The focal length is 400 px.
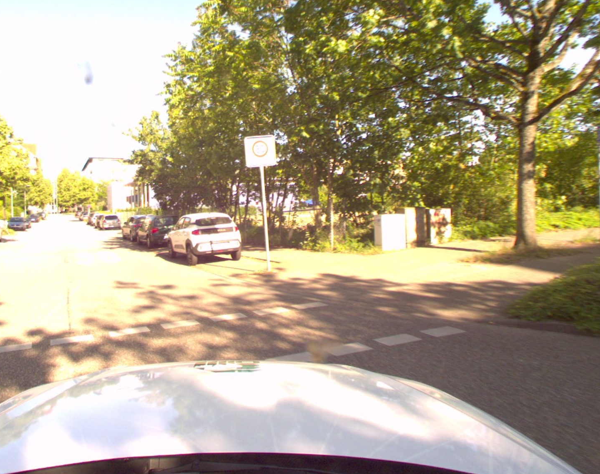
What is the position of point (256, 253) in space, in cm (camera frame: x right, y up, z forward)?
(-148, -52, 1301)

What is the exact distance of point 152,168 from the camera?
27.6 metres

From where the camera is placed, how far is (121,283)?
8.40 m

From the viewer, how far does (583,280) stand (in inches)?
237

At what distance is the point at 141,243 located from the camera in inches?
753

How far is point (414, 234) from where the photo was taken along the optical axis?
12.2 meters

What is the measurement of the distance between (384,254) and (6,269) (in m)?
10.9

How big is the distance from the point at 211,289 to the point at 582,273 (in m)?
5.53

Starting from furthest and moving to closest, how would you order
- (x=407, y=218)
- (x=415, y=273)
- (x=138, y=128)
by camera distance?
(x=138, y=128) > (x=407, y=218) > (x=415, y=273)

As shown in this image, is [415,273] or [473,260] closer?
[415,273]

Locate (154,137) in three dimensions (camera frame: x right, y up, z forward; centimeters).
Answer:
(-1084, 725, 2797)

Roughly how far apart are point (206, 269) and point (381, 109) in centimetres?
720

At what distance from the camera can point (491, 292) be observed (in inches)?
284

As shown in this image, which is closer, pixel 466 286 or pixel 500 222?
pixel 466 286

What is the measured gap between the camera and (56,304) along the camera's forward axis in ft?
21.2

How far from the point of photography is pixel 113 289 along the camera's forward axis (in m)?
7.74

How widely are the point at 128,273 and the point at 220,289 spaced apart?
3.78 meters

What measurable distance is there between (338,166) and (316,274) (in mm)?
6248

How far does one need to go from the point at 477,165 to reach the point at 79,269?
14.0 meters

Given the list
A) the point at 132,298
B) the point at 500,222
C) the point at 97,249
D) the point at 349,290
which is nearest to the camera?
the point at 132,298

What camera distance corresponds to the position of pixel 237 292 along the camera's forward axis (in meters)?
7.41

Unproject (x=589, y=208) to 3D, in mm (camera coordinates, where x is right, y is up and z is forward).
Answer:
(10843, 1192, 18108)
